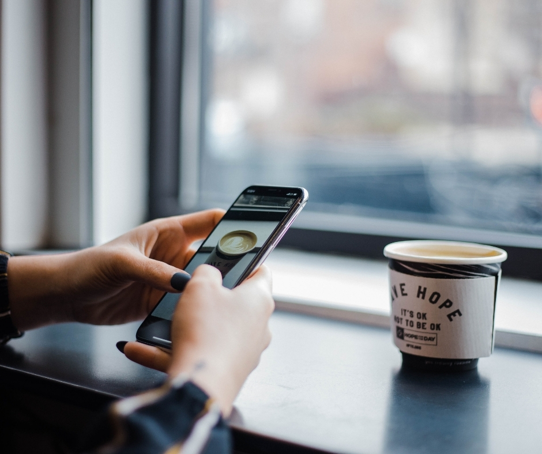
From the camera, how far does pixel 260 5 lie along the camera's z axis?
1.10m

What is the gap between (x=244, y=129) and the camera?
1174 mm

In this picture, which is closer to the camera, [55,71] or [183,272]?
[183,272]

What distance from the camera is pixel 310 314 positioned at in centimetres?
75

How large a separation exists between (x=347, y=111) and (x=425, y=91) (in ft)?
0.54

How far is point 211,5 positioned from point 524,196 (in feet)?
2.29

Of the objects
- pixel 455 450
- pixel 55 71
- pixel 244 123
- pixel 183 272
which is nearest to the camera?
pixel 455 450

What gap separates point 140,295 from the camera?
649 millimetres

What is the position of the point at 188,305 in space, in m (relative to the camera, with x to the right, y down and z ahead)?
(-0.06, 0.06, 0.42)

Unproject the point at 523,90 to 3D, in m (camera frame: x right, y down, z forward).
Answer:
(0.41, -0.22, 0.87)

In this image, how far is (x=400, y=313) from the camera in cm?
55

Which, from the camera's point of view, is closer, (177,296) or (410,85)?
(177,296)

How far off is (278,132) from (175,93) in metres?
0.24

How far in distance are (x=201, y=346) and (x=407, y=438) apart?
17 cm

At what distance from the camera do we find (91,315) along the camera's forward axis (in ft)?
2.08

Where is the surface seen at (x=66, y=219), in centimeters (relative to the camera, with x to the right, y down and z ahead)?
(-39, -1, 101)

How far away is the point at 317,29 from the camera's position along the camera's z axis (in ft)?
3.52

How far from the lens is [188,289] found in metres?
0.43

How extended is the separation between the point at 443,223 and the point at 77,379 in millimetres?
643

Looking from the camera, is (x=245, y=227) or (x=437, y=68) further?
(x=437, y=68)

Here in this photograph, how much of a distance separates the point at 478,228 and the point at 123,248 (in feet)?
1.95

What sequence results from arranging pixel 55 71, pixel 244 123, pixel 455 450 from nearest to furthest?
pixel 455 450, pixel 55 71, pixel 244 123

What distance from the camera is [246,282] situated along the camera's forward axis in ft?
1.55
